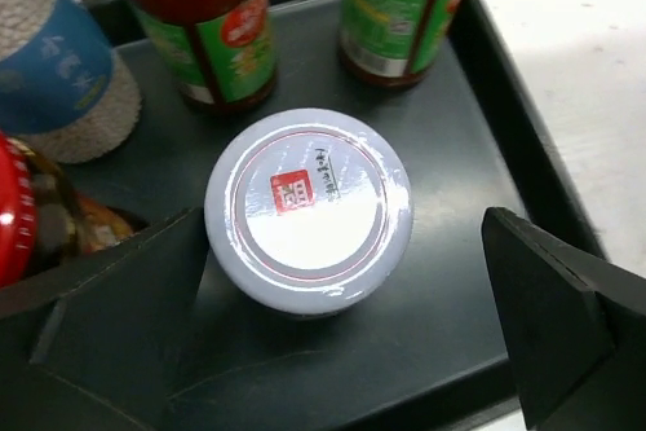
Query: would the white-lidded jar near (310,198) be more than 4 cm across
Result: yes
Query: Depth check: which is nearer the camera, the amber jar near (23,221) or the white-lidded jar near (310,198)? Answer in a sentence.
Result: Looking at the amber jar near (23,221) and the white-lidded jar near (310,198), what sits nearer the lens is the amber jar.
